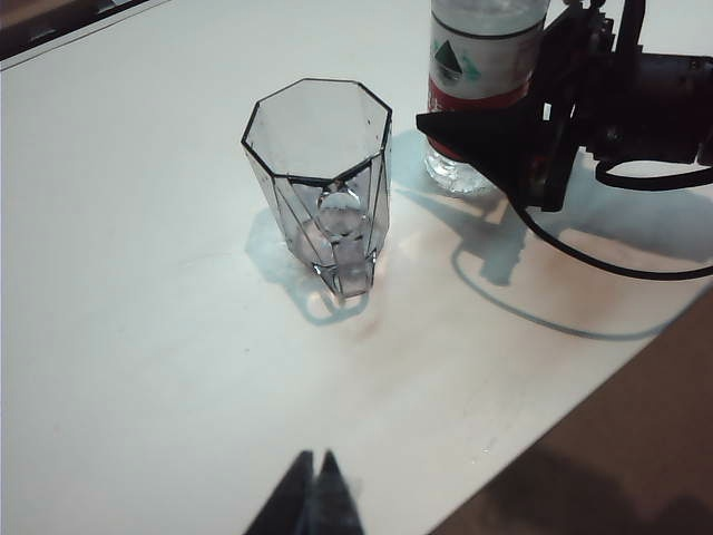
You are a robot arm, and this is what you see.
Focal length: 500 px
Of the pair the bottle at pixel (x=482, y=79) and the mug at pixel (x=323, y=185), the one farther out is the bottle.
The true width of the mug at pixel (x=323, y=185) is 6.9 cm.
